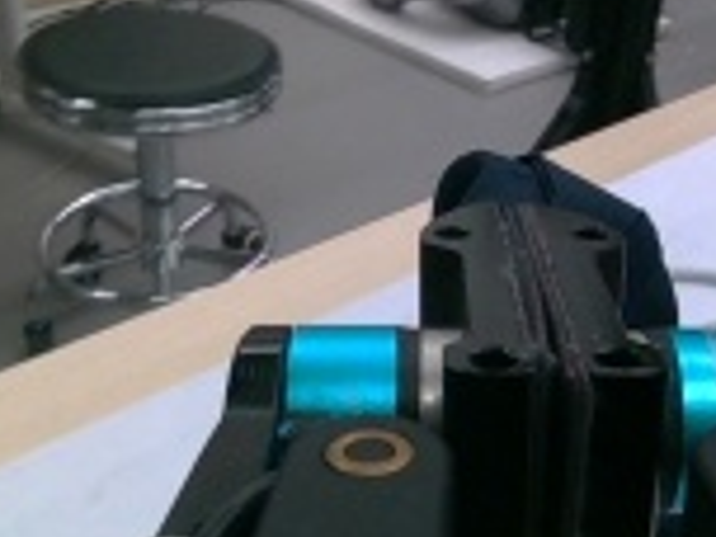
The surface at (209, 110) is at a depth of 46.0 inches.
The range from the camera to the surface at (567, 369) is 3.2 inches.
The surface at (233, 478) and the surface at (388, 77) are 90.3 inches apart.
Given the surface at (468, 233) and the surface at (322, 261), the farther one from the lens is the surface at (322, 261).
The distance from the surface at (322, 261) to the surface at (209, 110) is 28.2 inches.
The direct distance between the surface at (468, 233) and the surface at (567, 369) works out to 1.4 inches.
